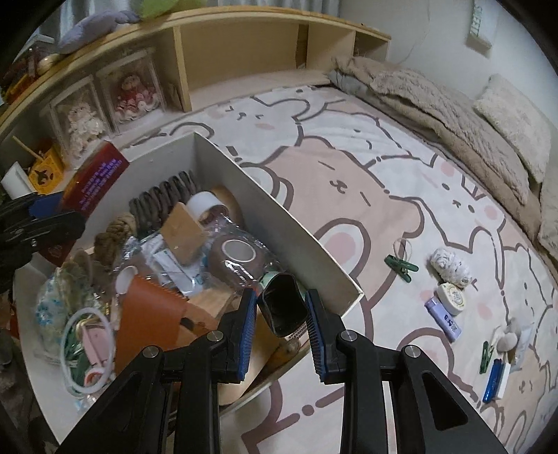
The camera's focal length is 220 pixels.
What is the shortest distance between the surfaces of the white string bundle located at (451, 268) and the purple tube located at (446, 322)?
3.8 centimetres

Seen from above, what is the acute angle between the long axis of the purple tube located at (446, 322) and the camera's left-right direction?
57°

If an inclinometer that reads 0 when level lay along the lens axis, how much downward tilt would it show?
56°

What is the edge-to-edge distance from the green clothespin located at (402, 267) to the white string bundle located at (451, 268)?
4.4 centimetres

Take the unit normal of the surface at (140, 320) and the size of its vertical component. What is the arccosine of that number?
28°

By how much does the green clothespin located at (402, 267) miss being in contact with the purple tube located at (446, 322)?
4.2 centimetres

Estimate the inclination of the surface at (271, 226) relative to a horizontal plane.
80°

